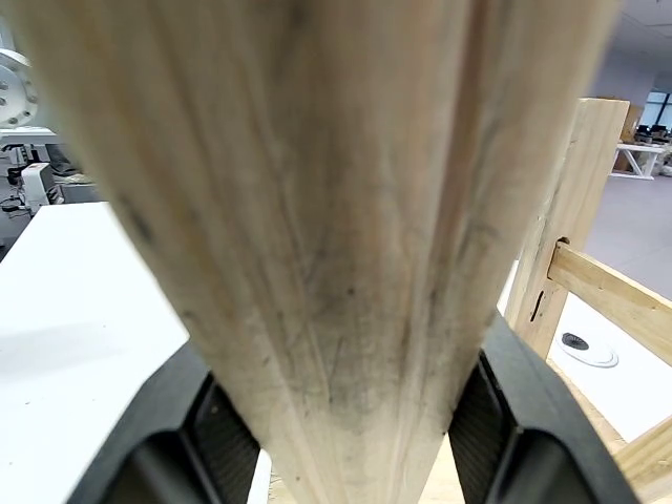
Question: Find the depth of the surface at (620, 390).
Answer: 292 mm

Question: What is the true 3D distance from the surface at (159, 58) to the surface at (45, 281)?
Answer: 516 mm

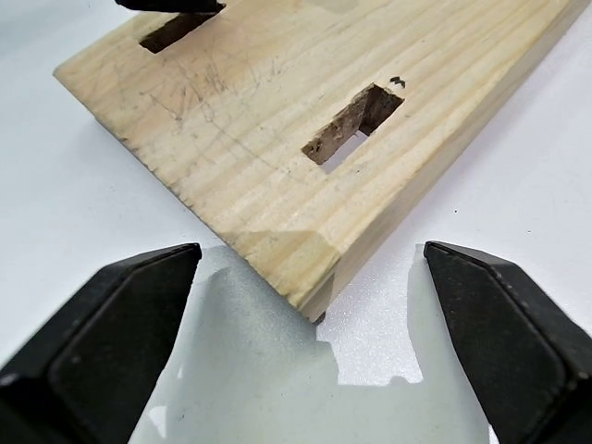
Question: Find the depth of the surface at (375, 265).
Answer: 107 mm

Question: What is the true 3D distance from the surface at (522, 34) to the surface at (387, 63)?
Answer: 54 mm

